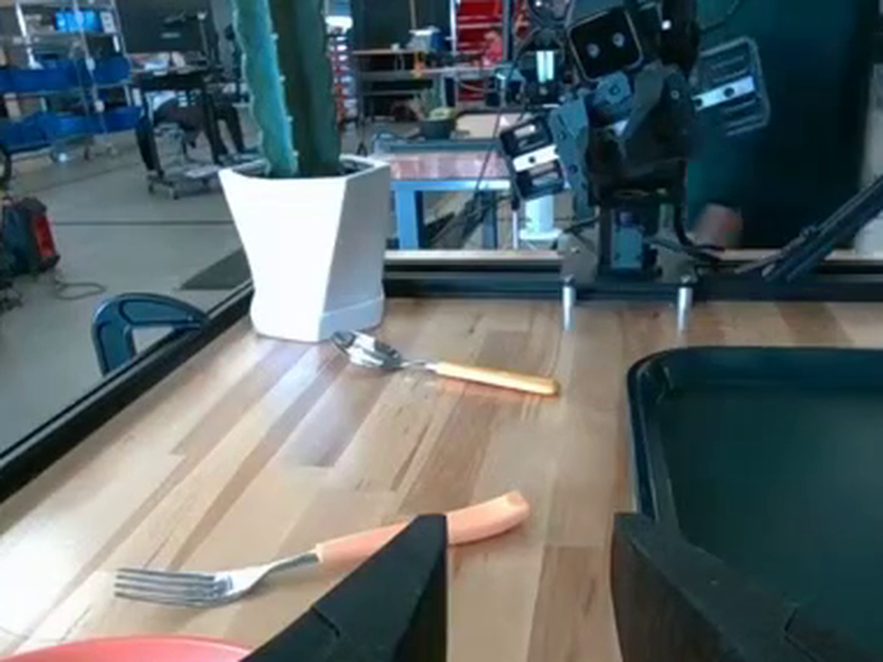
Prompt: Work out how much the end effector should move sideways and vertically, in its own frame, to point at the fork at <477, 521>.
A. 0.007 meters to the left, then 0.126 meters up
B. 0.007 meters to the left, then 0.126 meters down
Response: B

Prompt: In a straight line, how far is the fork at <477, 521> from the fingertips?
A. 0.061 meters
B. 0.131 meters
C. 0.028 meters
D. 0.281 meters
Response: D

